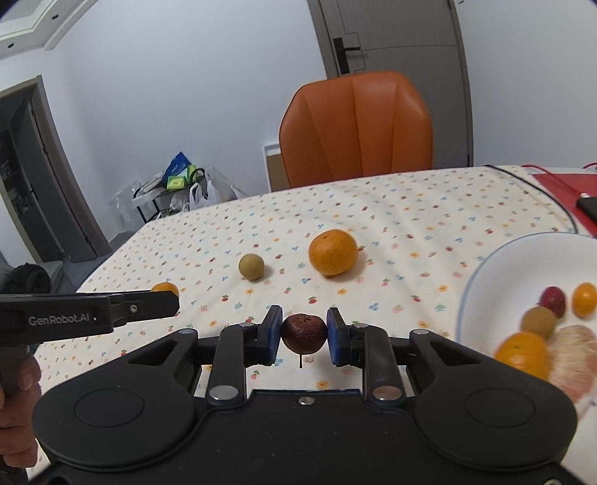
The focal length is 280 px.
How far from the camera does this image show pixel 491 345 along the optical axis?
0.456 ft

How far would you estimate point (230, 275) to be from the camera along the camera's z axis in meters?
0.29

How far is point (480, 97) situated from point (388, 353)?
5.827 feet

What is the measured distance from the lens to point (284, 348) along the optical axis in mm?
201

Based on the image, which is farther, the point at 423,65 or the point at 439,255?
the point at 423,65

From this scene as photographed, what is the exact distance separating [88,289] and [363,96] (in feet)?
2.93

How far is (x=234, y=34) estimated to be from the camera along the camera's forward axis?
1.37 metres

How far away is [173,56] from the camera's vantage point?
57.46 inches

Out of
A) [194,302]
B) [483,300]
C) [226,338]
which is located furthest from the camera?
[194,302]

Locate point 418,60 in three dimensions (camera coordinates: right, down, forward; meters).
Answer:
(0.681, -1.134, 1.323)

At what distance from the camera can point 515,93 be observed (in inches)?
33.67

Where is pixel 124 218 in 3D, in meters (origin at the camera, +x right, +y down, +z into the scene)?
(-1.705, -0.255, 2.188)

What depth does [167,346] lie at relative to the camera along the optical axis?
78 millimetres

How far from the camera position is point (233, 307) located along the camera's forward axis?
0.25m

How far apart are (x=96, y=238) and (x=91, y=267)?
0.32 meters

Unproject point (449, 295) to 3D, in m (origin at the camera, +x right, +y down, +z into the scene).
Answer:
(0.114, 0.040, 0.200)

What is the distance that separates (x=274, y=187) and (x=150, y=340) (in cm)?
167.5

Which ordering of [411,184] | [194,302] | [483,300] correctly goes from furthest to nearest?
[411,184] → [194,302] → [483,300]

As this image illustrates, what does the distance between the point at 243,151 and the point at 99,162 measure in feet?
5.05

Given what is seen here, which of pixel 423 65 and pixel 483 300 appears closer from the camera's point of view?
pixel 483 300

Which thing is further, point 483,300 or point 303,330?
point 483,300

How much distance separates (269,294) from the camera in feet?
0.84

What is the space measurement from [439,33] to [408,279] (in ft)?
5.88
